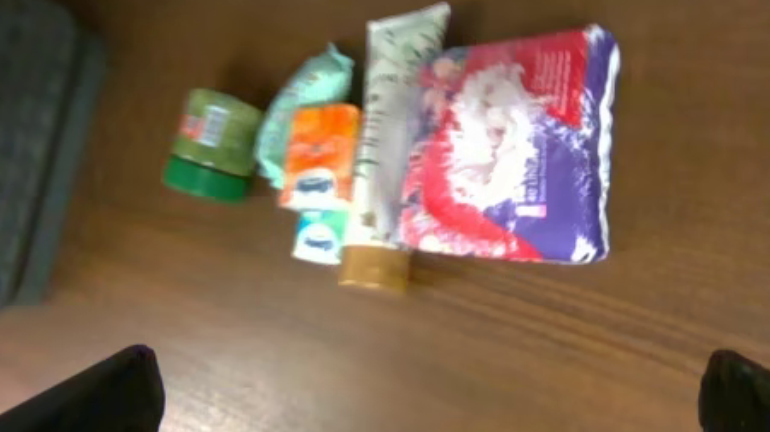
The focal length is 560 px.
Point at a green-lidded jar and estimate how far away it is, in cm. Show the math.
Location: (212, 161)
Edges: (202, 195), (230, 97)
Size in the image = √((230 − 202)² + (195 − 97)²) = 102 px
Real size ≈ 8.3 cm
Distance = focal length × real size / size in the image = 560 × 8.3 / 102 = 45.6 cm
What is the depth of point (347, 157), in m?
0.39
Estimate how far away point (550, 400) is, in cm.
33.8
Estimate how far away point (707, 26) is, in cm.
33.7
